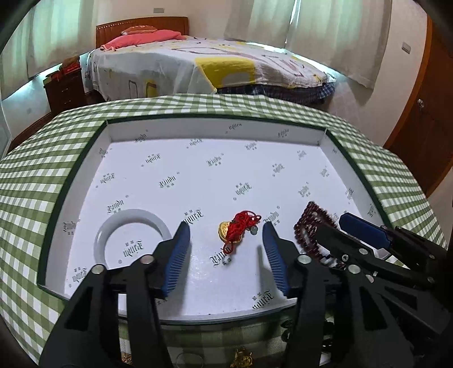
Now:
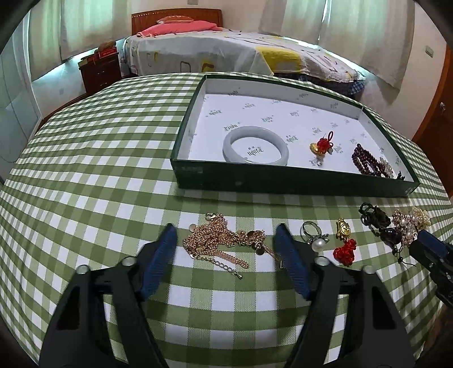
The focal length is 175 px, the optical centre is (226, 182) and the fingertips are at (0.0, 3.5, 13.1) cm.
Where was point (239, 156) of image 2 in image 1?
[108, 264]
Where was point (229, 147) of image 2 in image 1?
[99, 248]
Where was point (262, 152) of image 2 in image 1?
[141, 251]
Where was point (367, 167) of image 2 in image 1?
[316, 247]
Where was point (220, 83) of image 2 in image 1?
[123, 128]
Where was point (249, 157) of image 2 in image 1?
[123, 260]
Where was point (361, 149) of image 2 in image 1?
[313, 210]
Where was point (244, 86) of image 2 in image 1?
[152, 127]
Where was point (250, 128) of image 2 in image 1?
[130, 212]
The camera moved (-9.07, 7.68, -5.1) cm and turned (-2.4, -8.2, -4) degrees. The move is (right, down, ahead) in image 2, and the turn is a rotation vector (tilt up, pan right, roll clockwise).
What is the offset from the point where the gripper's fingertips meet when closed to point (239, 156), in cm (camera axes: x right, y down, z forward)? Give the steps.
In image 1: (108, 264)
Lens distortion: too large to triangulate
Estimated depth ≈ 16.5 cm
Right of the camera = (x - centre x) · depth / focal length = (239 - 226) · 16.5 / 175 = 1.2 cm
Down from the camera = (y - centre y) · depth / focal length = (156 - 182) · 16.5 / 175 = -2.5 cm
From the fingertips = (right, down, depth) - fingertips = (1.2, -2.5, 16.5) - (0.0, 3.5, 13.1) = (1.2, -6.0, 3.4) cm
Between the fingers? no
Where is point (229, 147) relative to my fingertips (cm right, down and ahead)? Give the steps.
In image 1: (99, 248)
Lens distortion: too large to triangulate
Estimated depth ≈ 17.0 cm
Right of the camera = (x - centre x) · depth / focal length = (229 - 226) · 17.0 / 175 = 0.3 cm
Down from the camera = (y - centre y) · depth / focal length = (147 - 182) · 17.0 / 175 = -3.4 cm
From the fingertips = (right, down, depth) - fingertips = (0.3, -3.4, 17.0) - (0.0, 3.5, 13.1) = (0.3, -6.9, 3.9) cm
Between the fingers? no
